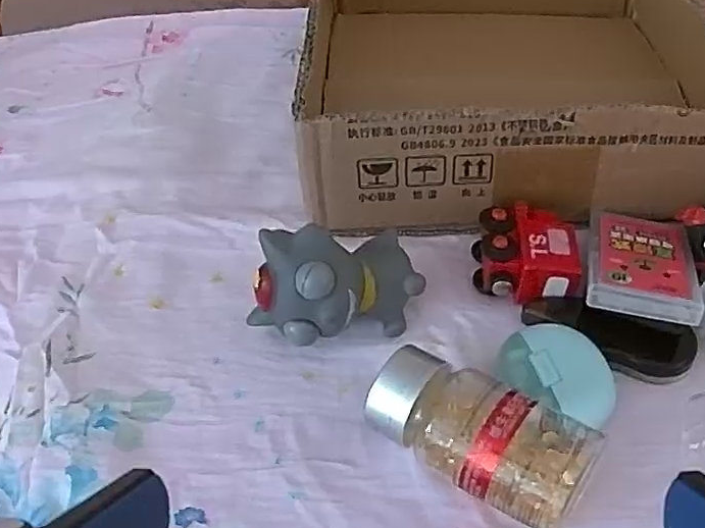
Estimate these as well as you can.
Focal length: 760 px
Which direction word would guide someone correctly about where the grey toy is relative to the red toy car, left or right? Answer: left
Trimming the picture from its left side, which would disappear sooner: the red toy car or the grey toy? Answer: the grey toy
Imagine arms parked at each side of the frame. Which arm, right or left, would need to stretch more to reach the cardboard box at (463,80)? Answer: left
To tow the pink floral cloth at (32,323) further from the centre of the photo, which side of it should the rope be tied to, right or left? Answer: left
